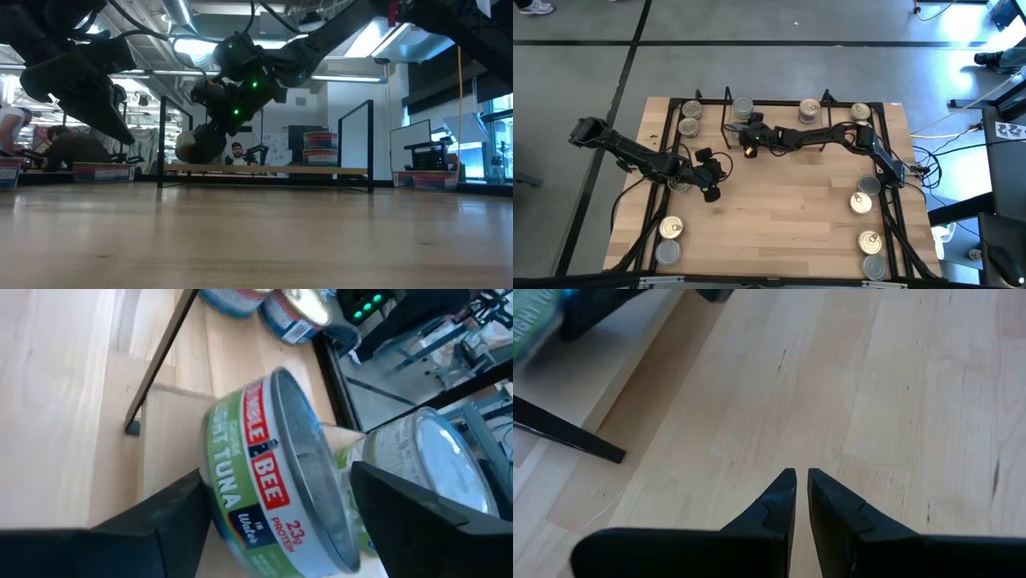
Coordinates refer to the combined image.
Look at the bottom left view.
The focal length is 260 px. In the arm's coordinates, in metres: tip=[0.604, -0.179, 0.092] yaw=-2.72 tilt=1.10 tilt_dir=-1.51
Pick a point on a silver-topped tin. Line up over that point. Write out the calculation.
Silver-topped tin: at (437, 453)
Where the gripper would land: (200, 525)
Gap right in the picture ≈ 0.093 m
Gap up in the picture ≈ 0.029 m
Picture right, in the arm's axes = (cos(yaw), sin(yaw)) = (cos(-2.72), sin(-2.72)) = (-0.912, -0.409)
Picture up, in the arm's axes = (-sin(yaw), cos(yaw)) = (0.409, -0.912)
Move = gap right · picture right + gap up · picture up = 0.093 · (-0.912, -0.409) + 0.029 · (0.409, -0.912) = (-0.073, -0.064) m
Goal = tip + move = (0.604, -0.179) + (-0.073, -0.064) = (0.531, -0.243) m
Distance to move = √((-0.073)² + (-0.064)²) = 0.097 m
Lined up already (within 0.02 m)? 0.097 ≥ 0.02, so no
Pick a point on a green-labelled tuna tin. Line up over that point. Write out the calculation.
Green-labelled tuna tin: at (273, 482)
Where the gripper would land: (200, 525)
Gap right in the picture ≈ -0.021 m (as if seen from straight overhead; perspective puts the point's pixel right of the landing spot)
Gap up in the picture ≈ -0.015 m (as if seen from straight overhead; perspective puts the point's pixel above the landing spot)
Picture right, in the arm's axes = (cos(yaw), sin(yaw)) = (cos(-2.72), sin(-2.72)) = (-0.912, -0.409)
Picture up, in the arm's axes = (-sin(yaw), cos(yaw)) = (0.409, -0.912)
Move = gap right · picture right + gap up · picture up = -0.021 · (-0.912, -0.409) + (-0.015) · (0.409, -0.912) = (0.013, 0.022) m
Goal = tip + move = (0.604, -0.179) + (0.013, 0.022) = (0.617, -0.157) m
Distance to move = √(0.013² + 0.022²) = 0.026 m
Lined up already (within 0.02 m)? 0.026 ≥ 0.02, so no
